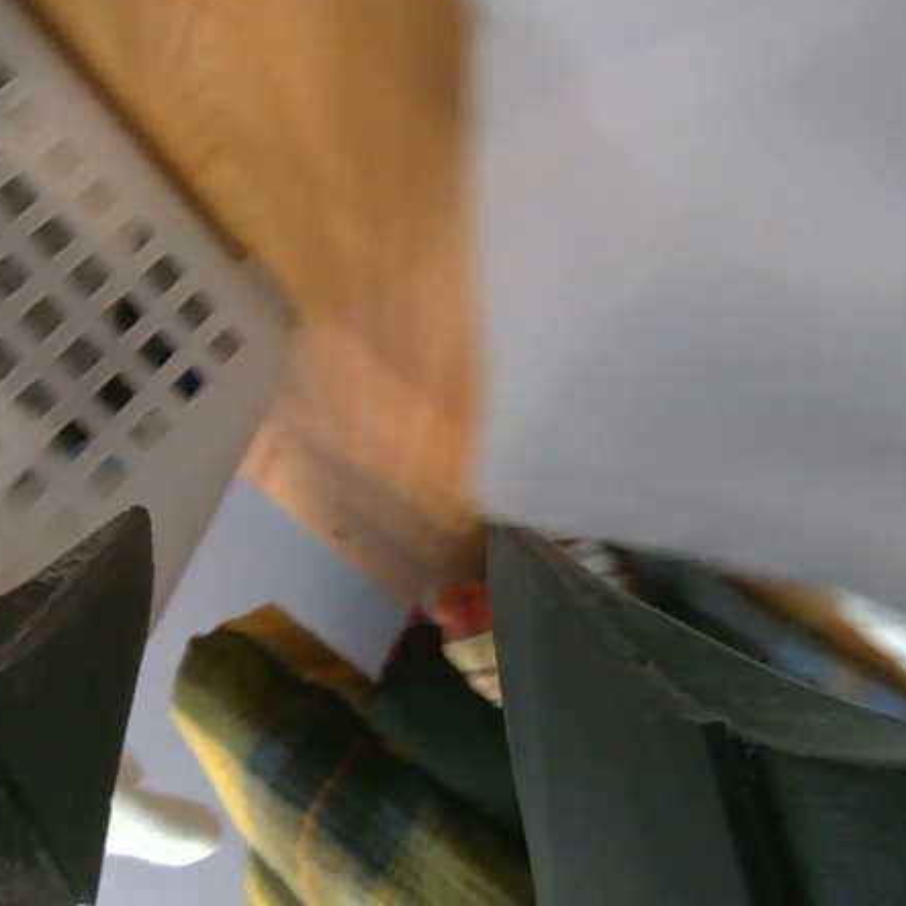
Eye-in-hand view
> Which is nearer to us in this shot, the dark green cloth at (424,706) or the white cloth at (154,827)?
white cloth
